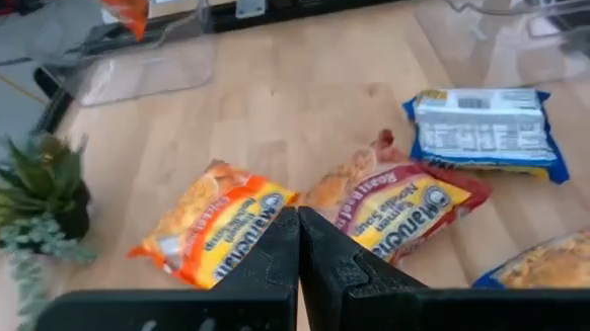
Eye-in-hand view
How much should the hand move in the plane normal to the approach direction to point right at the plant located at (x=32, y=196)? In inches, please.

8.9 left and 2.7 down

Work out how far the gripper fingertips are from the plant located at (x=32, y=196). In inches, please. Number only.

11.5

